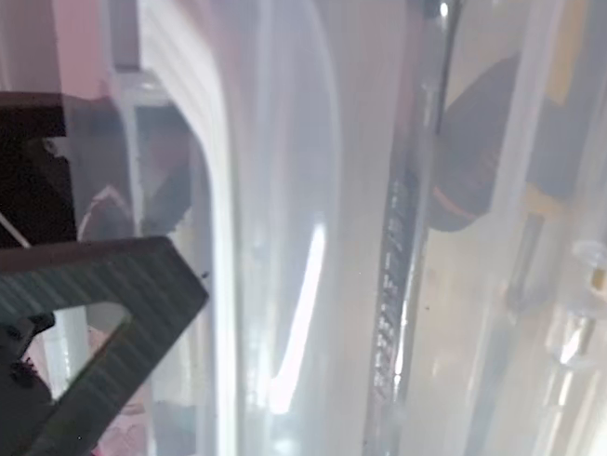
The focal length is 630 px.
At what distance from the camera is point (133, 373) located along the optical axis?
5.64 inches

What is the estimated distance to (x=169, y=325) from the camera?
14.0 centimetres

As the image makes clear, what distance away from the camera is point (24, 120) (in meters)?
0.231

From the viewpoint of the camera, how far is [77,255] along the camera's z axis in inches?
5.42

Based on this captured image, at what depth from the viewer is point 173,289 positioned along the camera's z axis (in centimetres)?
13.8

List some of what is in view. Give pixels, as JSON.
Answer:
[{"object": "wrench", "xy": [410, 201]}]

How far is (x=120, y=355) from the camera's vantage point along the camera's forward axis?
0.467ft
